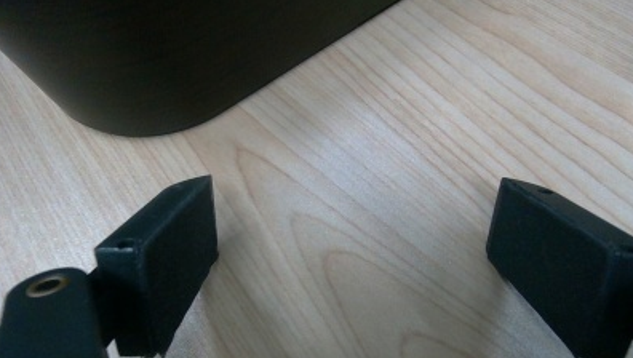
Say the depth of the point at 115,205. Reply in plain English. Measured from the camera, the point at 115,205 is 10.8 centimeters away.
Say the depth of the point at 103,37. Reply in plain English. Measured from the camera, the point at 103,37 is 8.4 centimeters away.
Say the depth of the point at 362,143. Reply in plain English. Measured from the camera, the point at 362,143 is 11.8 centimeters away.
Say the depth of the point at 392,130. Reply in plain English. Measured from the camera, the point at 392,130 is 12.0 centimeters away.
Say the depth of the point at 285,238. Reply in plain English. Measured from the camera, the point at 285,238 is 10.2 centimeters away.
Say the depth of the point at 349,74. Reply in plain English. Measured from the camera, the point at 349,74 is 13.3 centimeters away.
